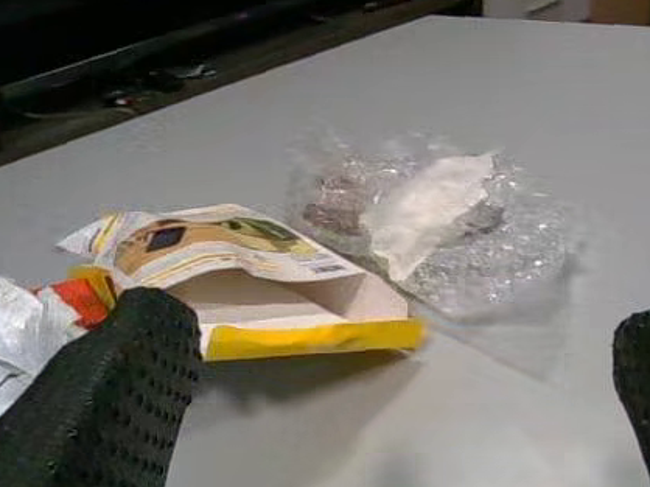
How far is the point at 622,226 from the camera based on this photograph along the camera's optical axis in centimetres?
30.6

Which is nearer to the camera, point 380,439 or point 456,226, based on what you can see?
point 380,439

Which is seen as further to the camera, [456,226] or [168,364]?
[456,226]

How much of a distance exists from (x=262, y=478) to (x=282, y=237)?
0.12 metres

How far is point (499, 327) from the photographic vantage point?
0.26m

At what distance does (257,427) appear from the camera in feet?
0.82

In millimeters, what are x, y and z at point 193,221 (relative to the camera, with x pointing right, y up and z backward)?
(-63, 10, -306)

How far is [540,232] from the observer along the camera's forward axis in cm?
28.6

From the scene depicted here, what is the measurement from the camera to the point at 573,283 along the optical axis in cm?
27.7

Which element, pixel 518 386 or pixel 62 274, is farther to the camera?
pixel 62 274

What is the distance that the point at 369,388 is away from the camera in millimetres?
253

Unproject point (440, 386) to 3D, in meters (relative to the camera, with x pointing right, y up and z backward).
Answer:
(0.046, -0.056, -0.243)

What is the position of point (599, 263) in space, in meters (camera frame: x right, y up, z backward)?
(0.128, -0.009, -0.284)

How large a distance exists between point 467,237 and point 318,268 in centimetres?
7.6

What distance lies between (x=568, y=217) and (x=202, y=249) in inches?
7.15

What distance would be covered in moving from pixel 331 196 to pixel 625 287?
15.1cm

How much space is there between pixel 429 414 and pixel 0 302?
186 millimetres

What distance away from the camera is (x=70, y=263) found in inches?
16.53

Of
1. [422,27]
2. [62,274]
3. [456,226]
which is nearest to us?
[456,226]

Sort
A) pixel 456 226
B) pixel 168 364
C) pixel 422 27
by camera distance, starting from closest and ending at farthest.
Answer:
pixel 168 364 < pixel 456 226 < pixel 422 27

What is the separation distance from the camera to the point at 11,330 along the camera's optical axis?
0.867 ft

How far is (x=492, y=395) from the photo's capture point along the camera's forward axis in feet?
0.76

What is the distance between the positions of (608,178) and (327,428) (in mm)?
226
